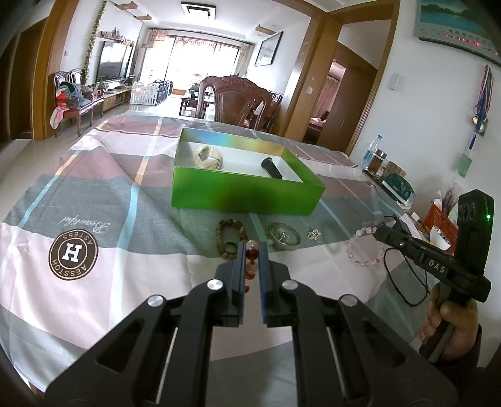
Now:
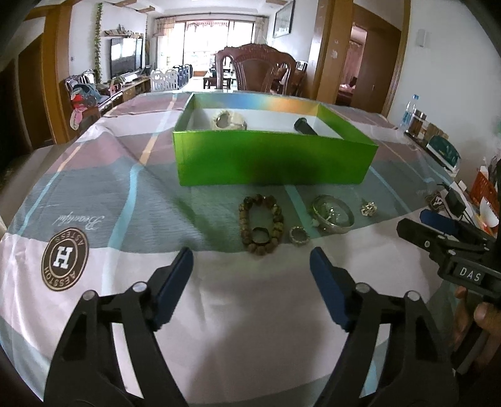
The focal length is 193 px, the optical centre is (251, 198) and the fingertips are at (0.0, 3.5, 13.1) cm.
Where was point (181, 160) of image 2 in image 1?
[175, 188]
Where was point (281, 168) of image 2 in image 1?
[247, 201]
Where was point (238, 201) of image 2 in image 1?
[215, 223]
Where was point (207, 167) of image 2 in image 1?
[193, 195]
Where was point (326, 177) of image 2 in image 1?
[281, 210]
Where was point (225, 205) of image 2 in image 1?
[205, 224]
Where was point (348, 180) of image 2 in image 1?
[299, 212]
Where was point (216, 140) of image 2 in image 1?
[203, 177]
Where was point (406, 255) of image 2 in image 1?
[344, 270]
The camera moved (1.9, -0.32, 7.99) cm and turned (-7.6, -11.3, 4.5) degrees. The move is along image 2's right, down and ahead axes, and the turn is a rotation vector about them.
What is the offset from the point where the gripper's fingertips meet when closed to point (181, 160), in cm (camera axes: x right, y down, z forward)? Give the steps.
In image 1: (175, 188)
Lens distortion: small
With the camera's turn undone = (175, 188) rotated by (7.6, 11.3, -4.5) degrees = (214, 168)
Disparity in x = 214 - 181 = 33 px
Pixels from centre = 214 - 251 = -37 px
Depth = (focal length * move right - pixels from centre * move ahead) / disparity = (193 * 1.9 - (-37) * 7.99) / 33 = (366.7 - (-295.63)) / 33 = 662.33 / 33 = 20.1 cm
Right of the camera: about -7.8 cm
Down from the camera: about -4.3 cm
Offset = (right, down, depth) - fingertips = (-7.8, -4.3, 20.1) - (0.0, 3.5, 13.1) = (-7.8, -7.8, 7.0) cm
If I closed now, would that point be between the fingertips? no
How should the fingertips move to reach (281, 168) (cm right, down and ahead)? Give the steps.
In image 1: (247, 201)
Lens distortion: small
With the camera's turn undone = (247, 201) rotated by (7.6, 11.3, -4.5) degrees = (285, 174)
Disparity in y = 174 - 168 = 6 px, too small to triangulate
Estimated depth: about 23.0 cm
Right of the camera = (x - centre x) * depth / focal length = (281 - 251) * 23.0 / 193 = 3.6 cm
Down from the camera = (y - centre y) * depth / focal length = (168 - 198) * 23.0 / 193 = -3.6 cm
Offset = (right, down, depth) - fingertips = (3.6, -3.6, 23.0) - (0.0, 3.5, 13.1) = (3.6, -7.1, 9.9) cm
If I closed now, would that point be between the fingertips? no
